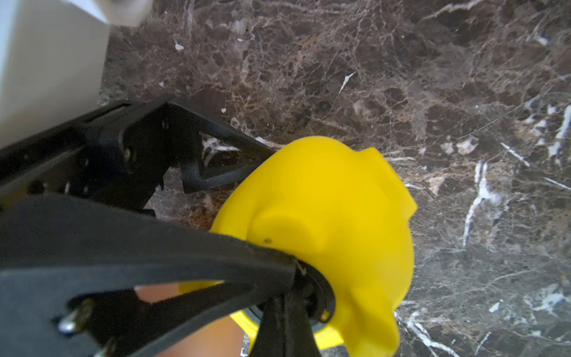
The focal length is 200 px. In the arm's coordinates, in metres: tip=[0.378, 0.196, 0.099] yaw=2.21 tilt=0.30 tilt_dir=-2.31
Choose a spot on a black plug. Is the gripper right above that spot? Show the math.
Black plug: pixel (321, 297)
Where the gripper would land: (291, 220)
Gap right in the image ≈ 0.016 m
Gap up in the image ≈ 0.006 m, after correcting for the viewing angle (in raw pixels, the point is below the landing spot)
Image right, in the arm's axes = (cos(yaw), sin(yaw)) = (cos(2.21), sin(2.21)) = (-0.597, 0.803)
Image up, in the arm's axes = (-sin(yaw), cos(yaw)) = (-0.803, -0.597)
Move = gap right · image right + gap up · image up = 0.016 · (-0.597, 0.803) + 0.006 · (-0.803, -0.597) = (-0.014, 0.009) m
Target = tip + move = (0.378, 0.196) + (-0.014, 0.009) = (0.364, 0.205) m
Length of the move = √((-0.014)² + 0.009²) = 0.017 m
Lined up (within 0.02 m)? 0.017 < 0.02, so yes
